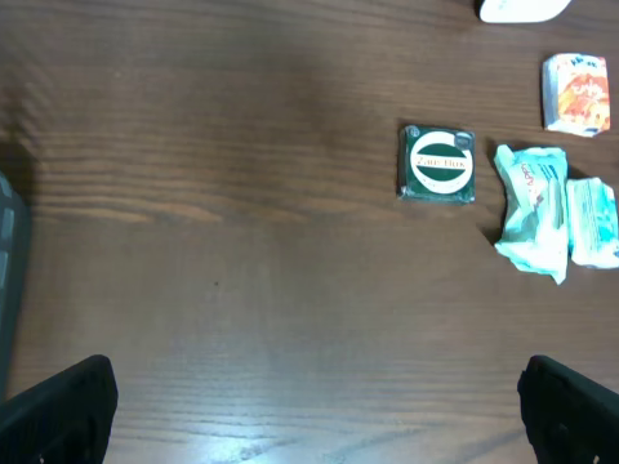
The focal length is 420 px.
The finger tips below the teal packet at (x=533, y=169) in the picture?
yes
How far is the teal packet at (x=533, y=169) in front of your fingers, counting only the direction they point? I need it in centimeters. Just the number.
28.6
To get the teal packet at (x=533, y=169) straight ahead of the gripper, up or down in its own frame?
down
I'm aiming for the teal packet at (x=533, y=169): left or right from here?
right
